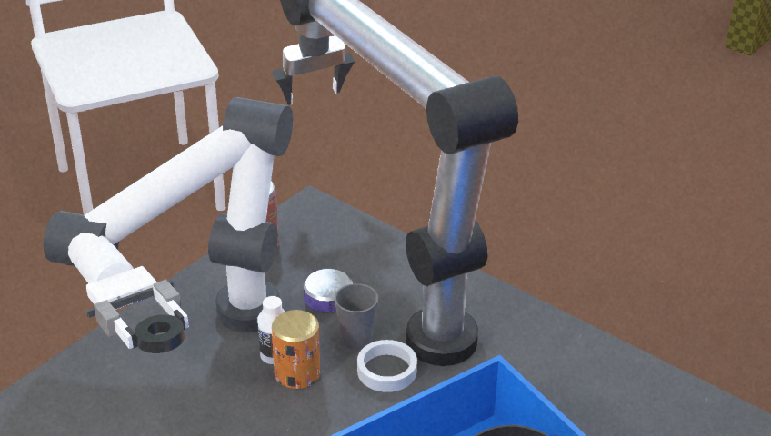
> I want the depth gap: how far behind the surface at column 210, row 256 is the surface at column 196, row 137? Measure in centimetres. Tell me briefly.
The gap is 195 centimetres.
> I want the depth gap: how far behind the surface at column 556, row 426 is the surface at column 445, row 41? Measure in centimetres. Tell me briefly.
The gap is 270 centimetres.
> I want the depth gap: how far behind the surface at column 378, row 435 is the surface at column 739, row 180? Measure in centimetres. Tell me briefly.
The gap is 202 centimetres.
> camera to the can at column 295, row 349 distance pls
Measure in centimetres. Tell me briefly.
Looks like 195 centimetres.
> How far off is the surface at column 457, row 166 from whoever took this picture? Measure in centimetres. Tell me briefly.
I'd estimate 181 centimetres.
